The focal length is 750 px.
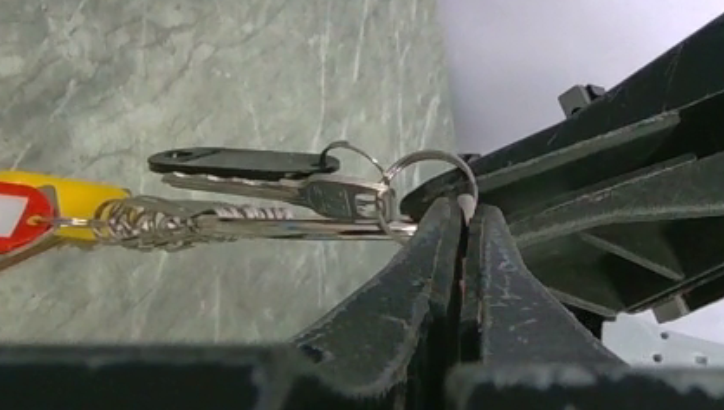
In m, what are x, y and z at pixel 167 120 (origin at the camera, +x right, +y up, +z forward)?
(-0.082, 0.037, 0.340)

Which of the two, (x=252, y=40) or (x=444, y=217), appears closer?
(x=444, y=217)

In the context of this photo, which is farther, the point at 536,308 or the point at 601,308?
the point at 601,308

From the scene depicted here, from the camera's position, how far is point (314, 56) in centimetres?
45.5

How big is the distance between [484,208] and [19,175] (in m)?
0.190

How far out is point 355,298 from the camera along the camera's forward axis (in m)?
0.099

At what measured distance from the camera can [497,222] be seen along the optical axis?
0.128 meters

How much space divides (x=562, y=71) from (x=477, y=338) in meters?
0.646

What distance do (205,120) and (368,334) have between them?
11.45 inches

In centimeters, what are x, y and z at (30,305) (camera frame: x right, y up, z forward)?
(-10.9, -3.3, 28.1)

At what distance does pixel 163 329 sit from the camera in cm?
34.1

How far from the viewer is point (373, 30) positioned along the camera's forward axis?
531mm

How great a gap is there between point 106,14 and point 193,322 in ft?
0.456

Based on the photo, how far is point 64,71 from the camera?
29.0 centimetres

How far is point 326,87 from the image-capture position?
468 mm

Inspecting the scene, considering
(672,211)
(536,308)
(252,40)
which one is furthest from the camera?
(252,40)

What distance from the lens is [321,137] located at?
1.517 feet
